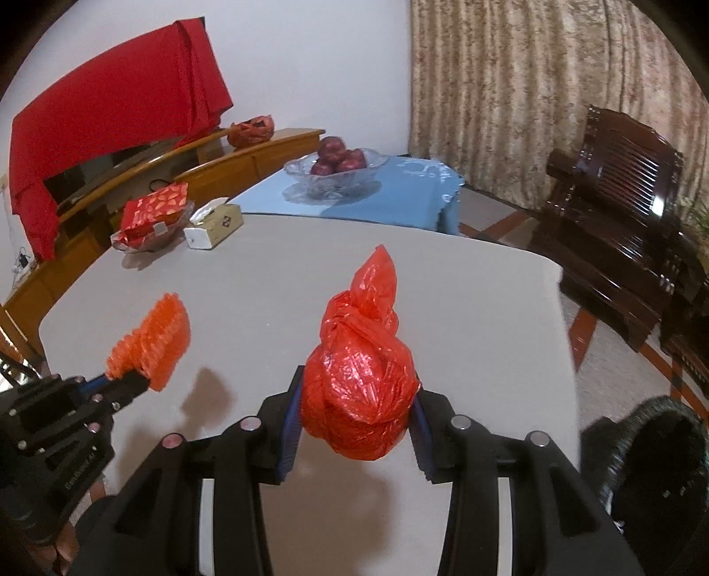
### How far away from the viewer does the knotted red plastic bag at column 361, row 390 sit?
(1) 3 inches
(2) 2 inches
(1)

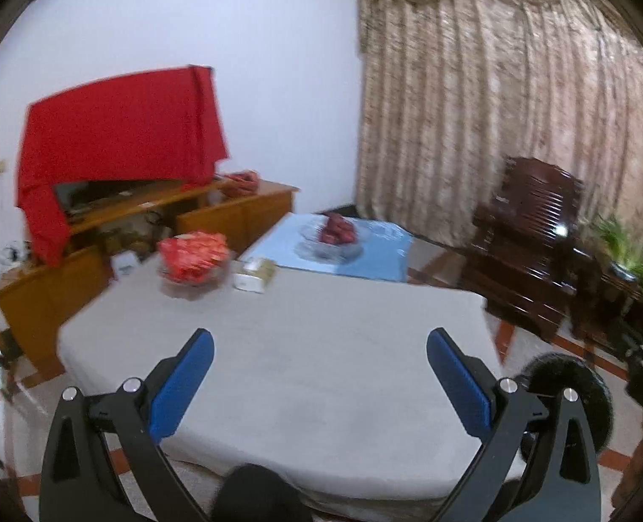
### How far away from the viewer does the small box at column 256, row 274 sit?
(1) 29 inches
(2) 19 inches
(1)

